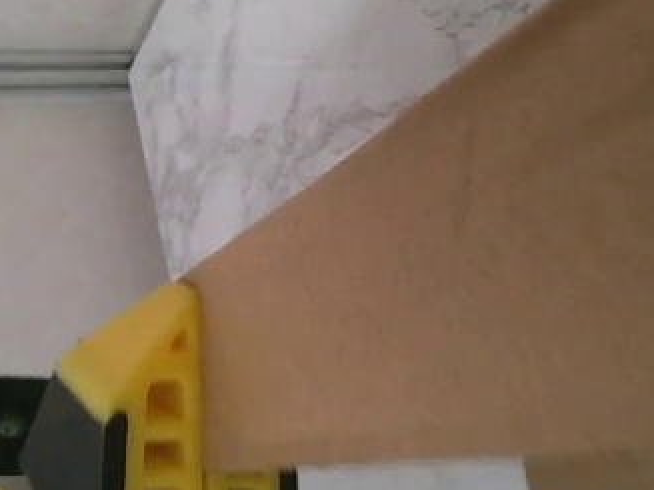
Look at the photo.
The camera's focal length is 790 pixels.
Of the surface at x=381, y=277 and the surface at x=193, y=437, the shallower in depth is the surface at x=381, y=277.
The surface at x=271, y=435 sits 15.5 centimeters from the camera.
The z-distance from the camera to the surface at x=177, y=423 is 17.5 centimeters.
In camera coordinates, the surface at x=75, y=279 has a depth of 70.6 centimeters.
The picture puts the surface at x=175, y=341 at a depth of 18.4 centimeters.
